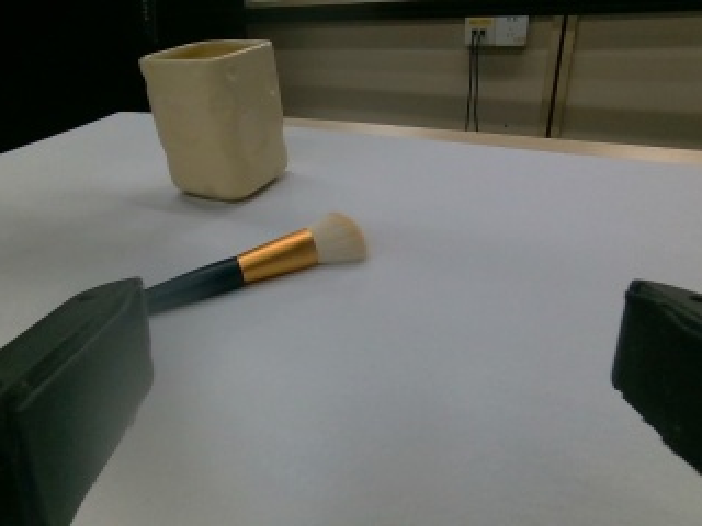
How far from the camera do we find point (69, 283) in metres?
0.292

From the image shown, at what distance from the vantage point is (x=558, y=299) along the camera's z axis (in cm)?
24.8

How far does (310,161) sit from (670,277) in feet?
0.975

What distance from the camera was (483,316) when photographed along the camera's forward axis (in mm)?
241

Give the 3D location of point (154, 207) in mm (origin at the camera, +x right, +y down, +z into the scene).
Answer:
(-159, -45, 380)

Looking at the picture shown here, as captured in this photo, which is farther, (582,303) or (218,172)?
(218,172)

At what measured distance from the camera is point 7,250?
1.099 ft

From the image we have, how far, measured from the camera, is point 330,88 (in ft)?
5.422

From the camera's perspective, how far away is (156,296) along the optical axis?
0.256m

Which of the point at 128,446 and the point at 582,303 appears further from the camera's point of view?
the point at 582,303

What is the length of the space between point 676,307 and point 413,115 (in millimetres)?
1584

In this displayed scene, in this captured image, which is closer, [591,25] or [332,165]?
[332,165]

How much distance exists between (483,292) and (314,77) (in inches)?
61.43

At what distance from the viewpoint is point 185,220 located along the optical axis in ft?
1.167

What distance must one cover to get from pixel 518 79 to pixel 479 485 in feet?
4.743

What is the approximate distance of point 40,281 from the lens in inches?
11.71

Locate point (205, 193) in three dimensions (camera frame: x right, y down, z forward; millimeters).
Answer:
(-117, -56, 380)

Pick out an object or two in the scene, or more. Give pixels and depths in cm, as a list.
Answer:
- small brush (255, 264): 27.3 cm
- cup (216, 117): 33.4 cm
